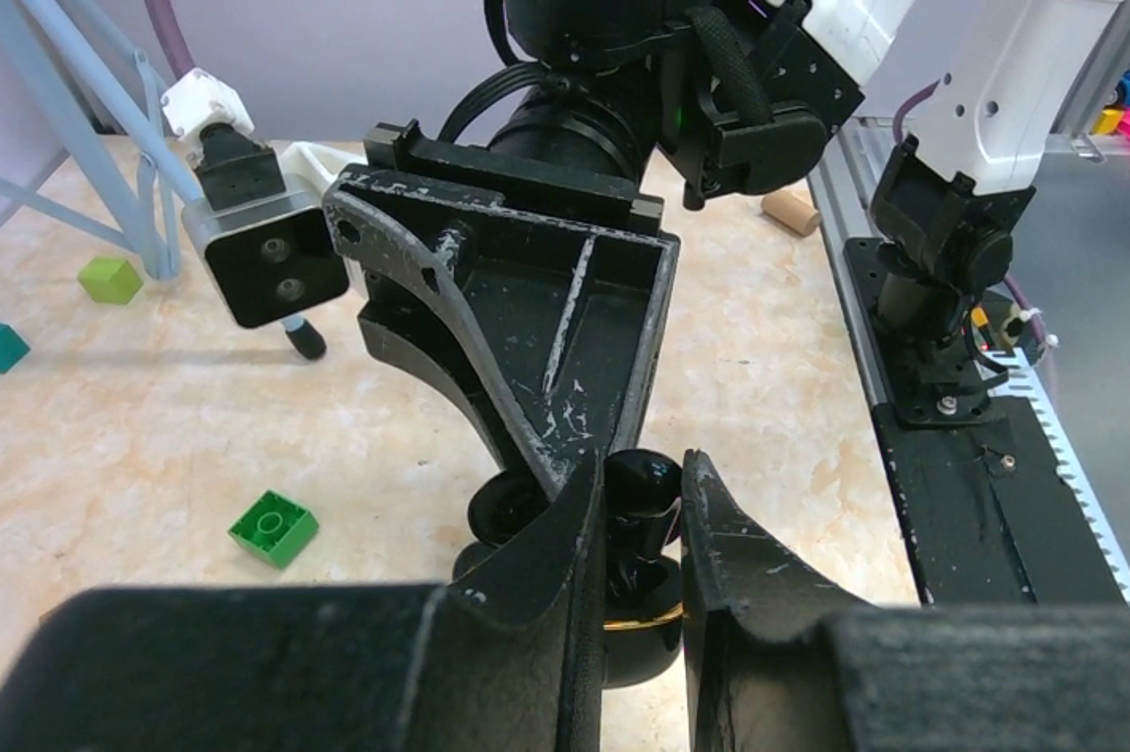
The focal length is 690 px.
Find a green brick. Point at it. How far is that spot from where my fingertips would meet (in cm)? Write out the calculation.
Where the fingertips would meet: pixel (647, 470), depth ≈ 14.9 cm
Green brick: pixel (110, 278), depth ≈ 50.8 cm
Forward = object depth − fingertip depth = 50.8 − 14.9 = 35.9 cm
Right of the fingertips ≈ -40.3 cm
Down from the fingertips ≈ -9.6 cm
Distance = √(forward² + right² + down²) = √(35.9² + (-40.3)² + (-9.6)²) = 54.8 cm
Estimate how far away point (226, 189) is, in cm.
21.2
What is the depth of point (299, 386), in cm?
47.8
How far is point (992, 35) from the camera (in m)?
0.359
